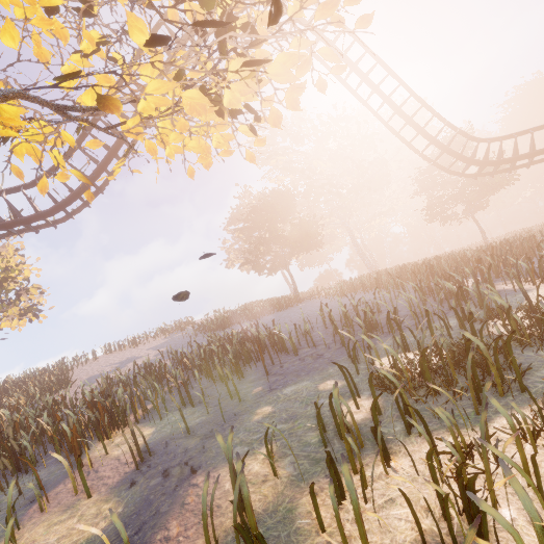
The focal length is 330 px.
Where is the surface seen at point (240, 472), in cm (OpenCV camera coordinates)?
(-30, 199, 335)

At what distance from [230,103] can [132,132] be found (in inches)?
67.4

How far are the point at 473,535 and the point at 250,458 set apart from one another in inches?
163

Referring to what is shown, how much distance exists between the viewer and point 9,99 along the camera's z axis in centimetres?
364

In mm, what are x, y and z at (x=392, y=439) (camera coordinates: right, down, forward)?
(1727, 2376, 4736)

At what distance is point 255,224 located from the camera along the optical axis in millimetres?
33312

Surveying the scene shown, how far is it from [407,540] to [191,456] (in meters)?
4.42

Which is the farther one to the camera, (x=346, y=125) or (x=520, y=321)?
(x=346, y=125)

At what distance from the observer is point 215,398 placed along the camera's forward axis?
30.9ft

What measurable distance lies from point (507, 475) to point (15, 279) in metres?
26.7

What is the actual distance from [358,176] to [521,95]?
5044 centimetres

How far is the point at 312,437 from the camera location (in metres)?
5.54

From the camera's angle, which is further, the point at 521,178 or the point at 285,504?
the point at 521,178

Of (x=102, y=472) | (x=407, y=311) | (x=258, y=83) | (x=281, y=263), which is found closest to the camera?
(x=258, y=83)

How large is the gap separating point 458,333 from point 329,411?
396 centimetres

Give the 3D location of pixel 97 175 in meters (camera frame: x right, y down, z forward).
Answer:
(-8.02, -4.48, 15.48)

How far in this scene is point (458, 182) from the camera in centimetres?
2871

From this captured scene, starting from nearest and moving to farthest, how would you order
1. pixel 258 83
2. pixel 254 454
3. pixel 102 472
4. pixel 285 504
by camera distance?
pixel 285 504 < pixel 258 83 < pixel 254 454 < pixel 102 472

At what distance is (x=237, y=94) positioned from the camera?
5.22m

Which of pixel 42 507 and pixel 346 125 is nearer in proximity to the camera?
pixel 42 507

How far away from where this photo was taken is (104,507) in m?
5.65

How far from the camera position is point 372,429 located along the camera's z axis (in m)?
4.07

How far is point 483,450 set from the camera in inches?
119
